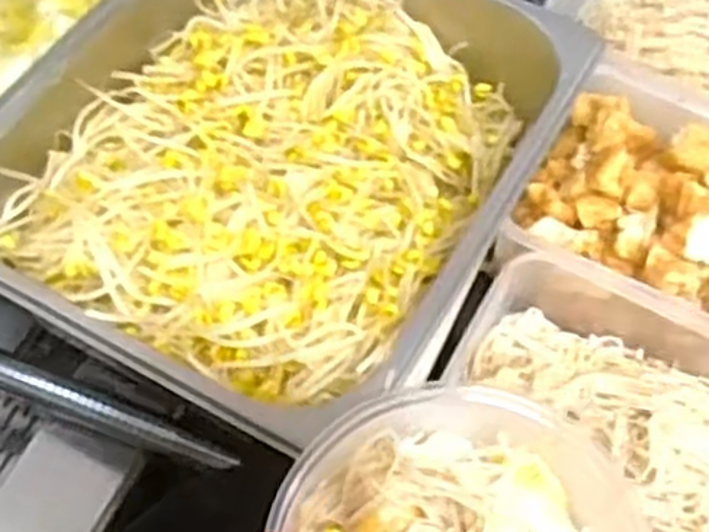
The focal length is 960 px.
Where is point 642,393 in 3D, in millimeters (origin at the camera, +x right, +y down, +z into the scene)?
(168, 75, 558)

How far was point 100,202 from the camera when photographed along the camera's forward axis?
508 mm

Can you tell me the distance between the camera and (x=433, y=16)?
61.7 cm

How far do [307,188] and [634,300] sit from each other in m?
0.203

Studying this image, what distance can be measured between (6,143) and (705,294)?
0.401 meters

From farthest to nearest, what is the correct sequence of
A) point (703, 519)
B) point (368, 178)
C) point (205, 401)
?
1. point (368, 178)
2. point (703, 519)
3. point (205, 401)

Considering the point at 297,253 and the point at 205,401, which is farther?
the point at 297,253

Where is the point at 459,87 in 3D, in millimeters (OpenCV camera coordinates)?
(66, -111, 619)

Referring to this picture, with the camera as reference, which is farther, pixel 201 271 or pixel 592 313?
pixel 592 313

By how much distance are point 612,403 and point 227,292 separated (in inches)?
9.24

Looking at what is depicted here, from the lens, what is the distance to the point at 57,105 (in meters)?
0.543

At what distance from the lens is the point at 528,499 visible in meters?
0.381

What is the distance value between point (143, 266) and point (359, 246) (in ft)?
0.398

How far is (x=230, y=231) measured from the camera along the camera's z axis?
0.507 metres

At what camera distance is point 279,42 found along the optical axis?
599mm

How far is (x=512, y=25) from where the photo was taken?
0.620m

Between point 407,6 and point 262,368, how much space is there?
0.867 feet

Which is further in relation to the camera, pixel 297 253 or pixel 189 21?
pixel 189 21

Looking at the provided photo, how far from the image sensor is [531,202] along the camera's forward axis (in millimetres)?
591

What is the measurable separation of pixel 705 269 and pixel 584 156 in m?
0.101

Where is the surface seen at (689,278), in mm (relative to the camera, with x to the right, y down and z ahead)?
(193, 8, 559)

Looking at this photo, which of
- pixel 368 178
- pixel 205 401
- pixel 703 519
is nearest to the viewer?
pixel 205 401

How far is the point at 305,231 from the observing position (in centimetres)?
53.2
